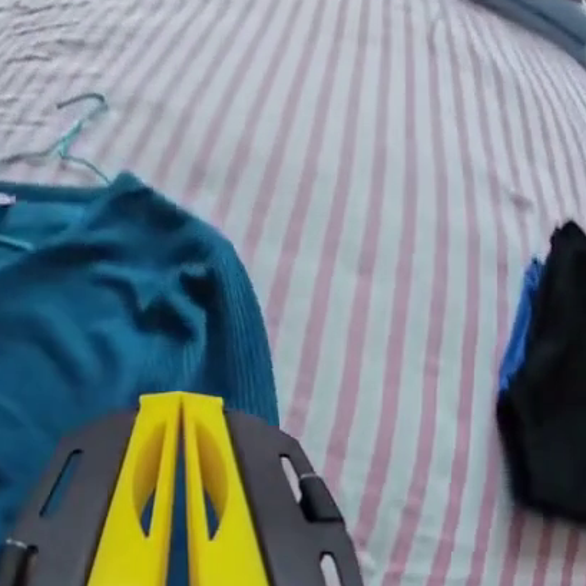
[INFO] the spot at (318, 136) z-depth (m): 0.419
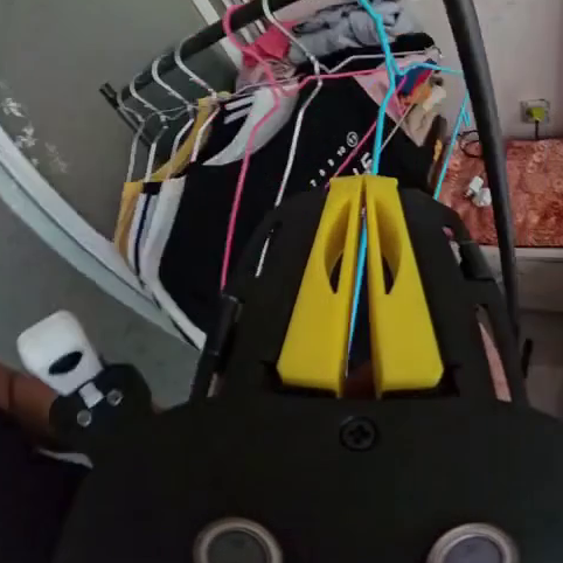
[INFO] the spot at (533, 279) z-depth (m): 0.840
